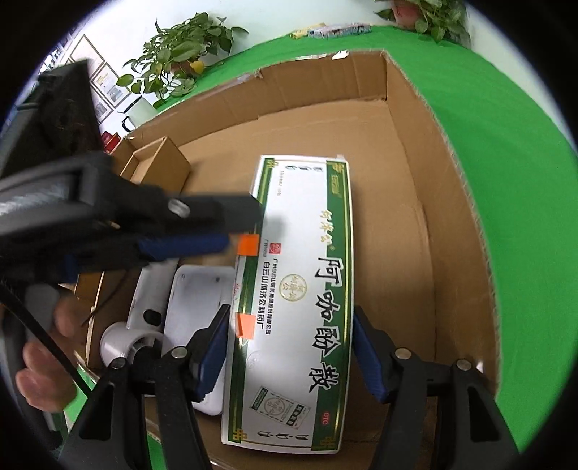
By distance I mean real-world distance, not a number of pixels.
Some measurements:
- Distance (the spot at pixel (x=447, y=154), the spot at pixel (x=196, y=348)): 162 millimeters
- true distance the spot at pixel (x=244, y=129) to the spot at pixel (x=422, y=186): 241 millimeters
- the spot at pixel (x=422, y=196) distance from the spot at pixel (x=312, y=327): 131 millimeters
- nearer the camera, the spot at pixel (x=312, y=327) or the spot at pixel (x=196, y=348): the spot at pixel (x=196, y=348)
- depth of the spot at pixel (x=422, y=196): 148 millimeters
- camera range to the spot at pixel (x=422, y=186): 147 millimeters
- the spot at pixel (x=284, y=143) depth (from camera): 230 millimeters
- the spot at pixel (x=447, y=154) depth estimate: 98 millimeters
